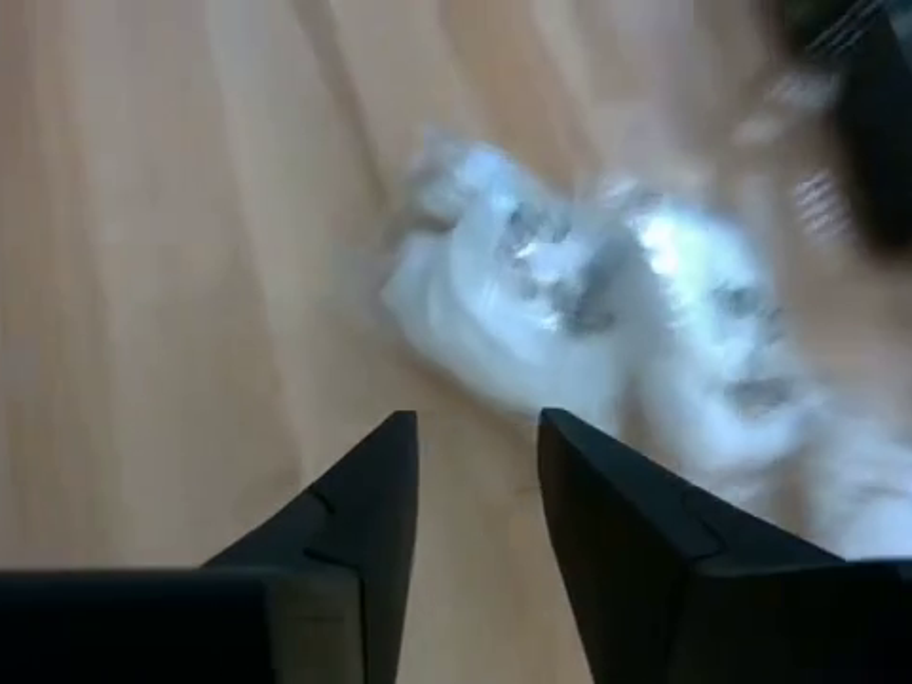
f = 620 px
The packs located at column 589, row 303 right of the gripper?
yes
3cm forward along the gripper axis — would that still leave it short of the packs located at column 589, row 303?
yes
